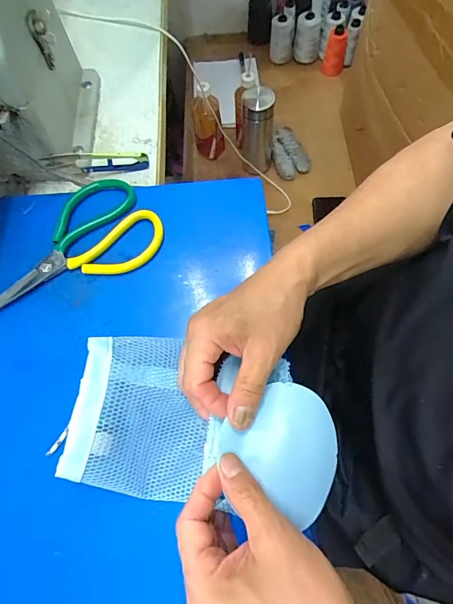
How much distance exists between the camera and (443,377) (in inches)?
10.20

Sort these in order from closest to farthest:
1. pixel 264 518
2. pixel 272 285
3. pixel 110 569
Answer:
pixel 264 518, pixel 272 285, pixel 110 569

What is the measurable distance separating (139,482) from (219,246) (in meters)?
0.24

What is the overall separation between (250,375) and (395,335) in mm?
118

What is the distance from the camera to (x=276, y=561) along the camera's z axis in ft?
0.66

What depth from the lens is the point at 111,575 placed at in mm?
500

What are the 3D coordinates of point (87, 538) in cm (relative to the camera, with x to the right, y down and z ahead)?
(-19.5, 33.1, 52.1)

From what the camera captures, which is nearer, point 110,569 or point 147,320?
point 147,320

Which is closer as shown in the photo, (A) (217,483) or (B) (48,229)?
(A) (217,483)

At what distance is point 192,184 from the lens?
422 millimetres

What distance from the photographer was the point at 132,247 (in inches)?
15.51

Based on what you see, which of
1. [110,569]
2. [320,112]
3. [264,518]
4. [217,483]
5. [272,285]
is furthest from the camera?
[320,112]

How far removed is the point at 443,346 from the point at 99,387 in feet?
0.84

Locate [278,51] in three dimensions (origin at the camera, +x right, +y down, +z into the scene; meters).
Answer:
(0.147, -0.710, 1.056)

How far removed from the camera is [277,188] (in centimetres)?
92.6

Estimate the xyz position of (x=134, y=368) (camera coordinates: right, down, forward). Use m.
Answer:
(-0.082, 0.059, 0.332)

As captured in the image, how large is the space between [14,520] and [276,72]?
121.0 cm

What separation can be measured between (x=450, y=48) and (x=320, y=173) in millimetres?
501

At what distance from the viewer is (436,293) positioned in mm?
276

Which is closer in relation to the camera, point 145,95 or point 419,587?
point 419,587

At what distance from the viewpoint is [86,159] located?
17.11 inches

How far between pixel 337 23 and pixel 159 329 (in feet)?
3.50

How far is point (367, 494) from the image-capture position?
0.39 metres
